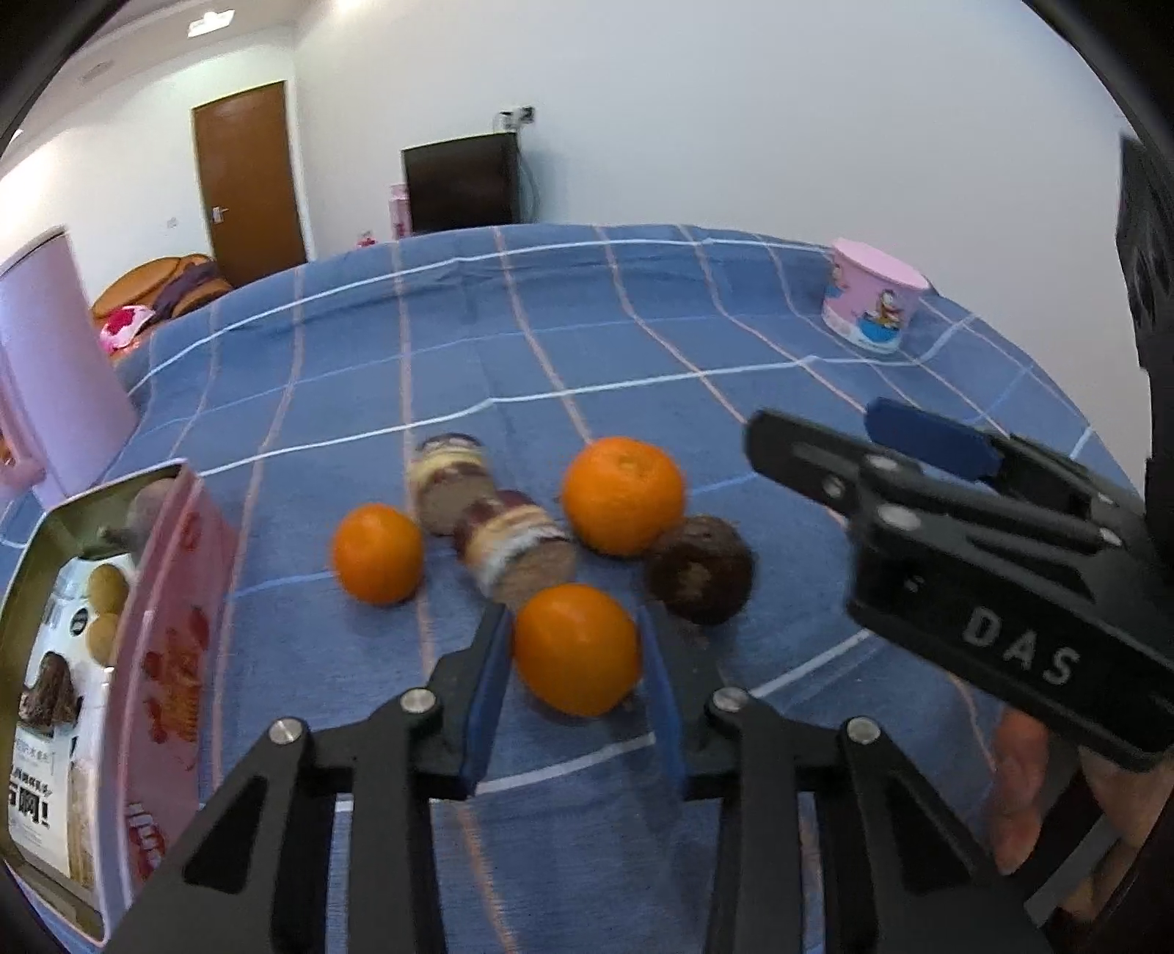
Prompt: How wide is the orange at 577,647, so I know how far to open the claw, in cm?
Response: around 3.7 centimeters

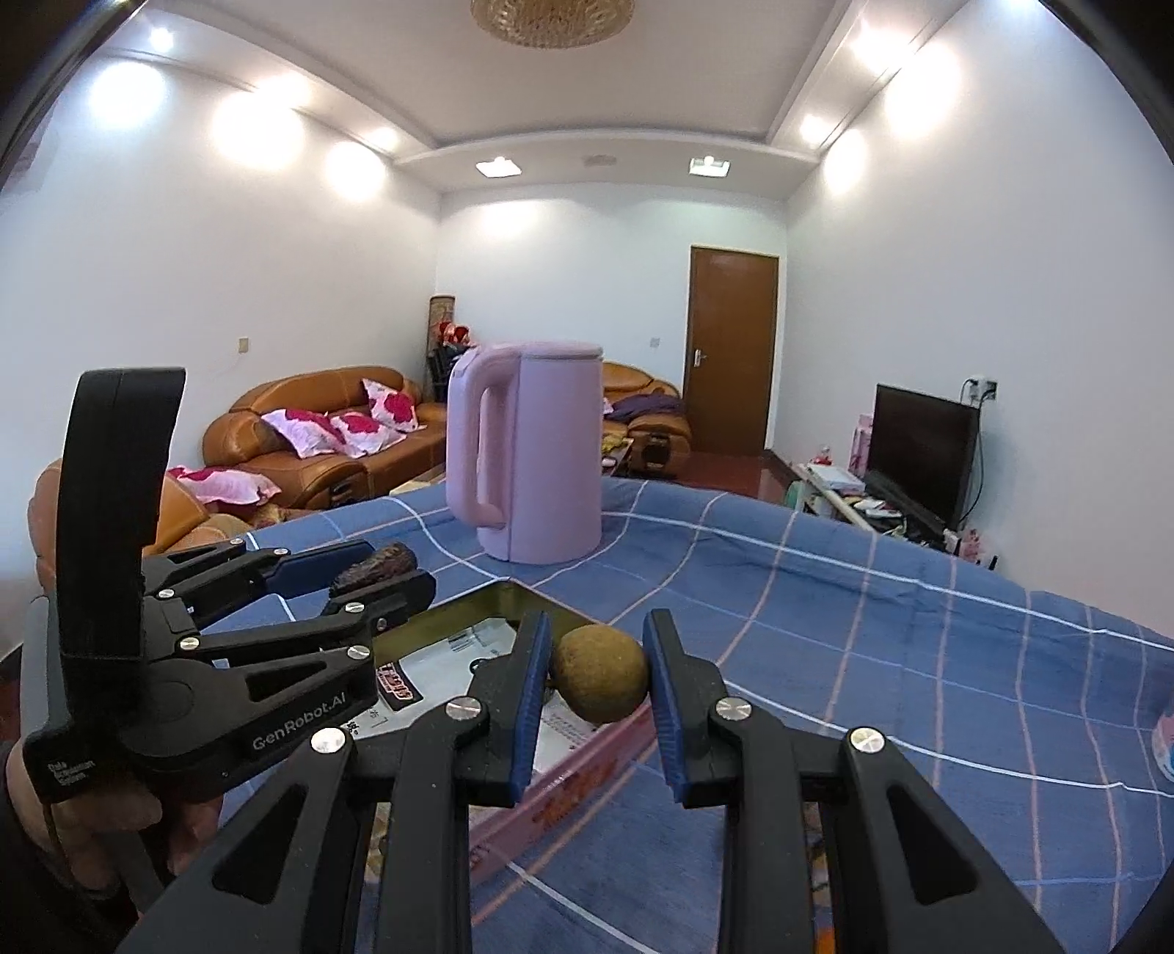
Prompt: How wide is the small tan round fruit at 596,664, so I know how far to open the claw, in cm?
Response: around 2.2 centimeters

